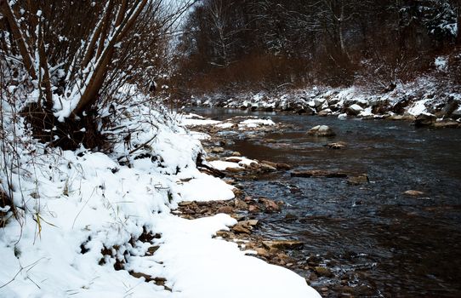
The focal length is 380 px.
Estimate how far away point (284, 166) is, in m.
7.461
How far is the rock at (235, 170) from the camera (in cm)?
716.4
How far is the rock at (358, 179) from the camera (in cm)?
633.4
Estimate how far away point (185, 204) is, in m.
4.781
